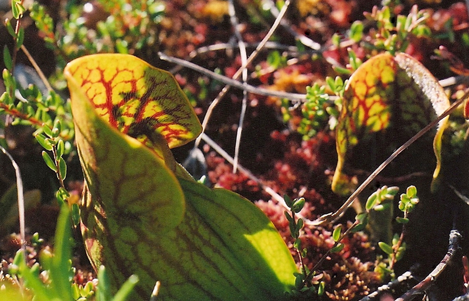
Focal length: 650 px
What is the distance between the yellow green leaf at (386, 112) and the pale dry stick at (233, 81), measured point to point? around 8 cm
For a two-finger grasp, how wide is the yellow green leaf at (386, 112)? around 5 cm
